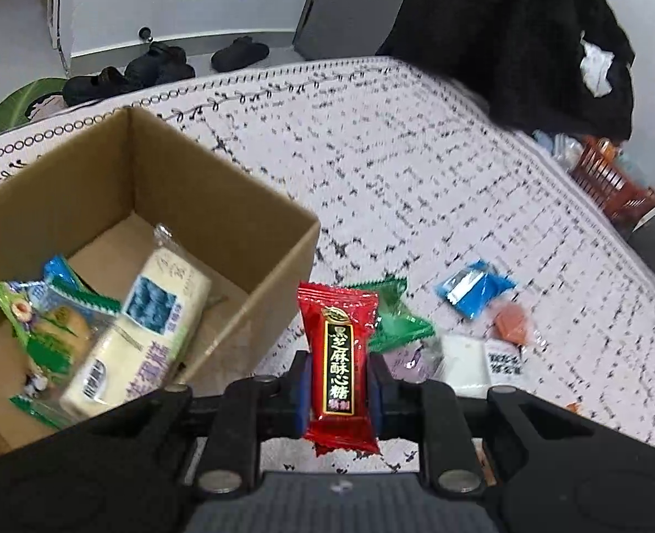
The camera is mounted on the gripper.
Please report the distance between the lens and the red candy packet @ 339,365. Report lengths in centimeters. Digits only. 13.3
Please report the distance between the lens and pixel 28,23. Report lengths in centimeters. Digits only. 114.4
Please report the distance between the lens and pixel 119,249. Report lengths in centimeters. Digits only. 26.1
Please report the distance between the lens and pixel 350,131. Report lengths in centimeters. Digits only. 42.8
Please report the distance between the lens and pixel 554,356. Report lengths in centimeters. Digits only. 31.3
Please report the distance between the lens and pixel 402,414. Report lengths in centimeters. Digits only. 9.6
